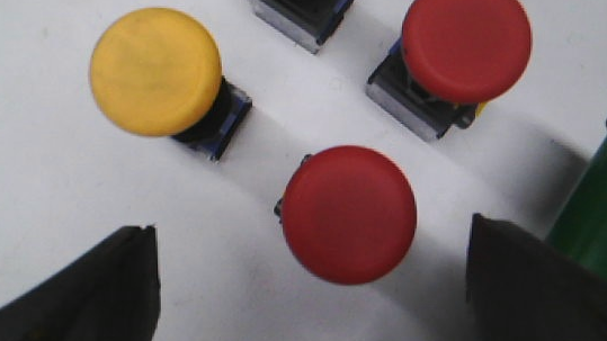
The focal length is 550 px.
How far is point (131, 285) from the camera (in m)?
0.100
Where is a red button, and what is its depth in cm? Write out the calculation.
Pixel: (349, 204)
Edge pixels: (349, 146), (349, 284)
Apparent size = 284 - 146 = 138 px
Actual size ≈ 3.8 cm
Distance = focal length * actual size / apparent size = 550 * 3.8 / 138 = 15.1 cm
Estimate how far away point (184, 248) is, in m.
0.225
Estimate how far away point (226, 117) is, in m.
0.203
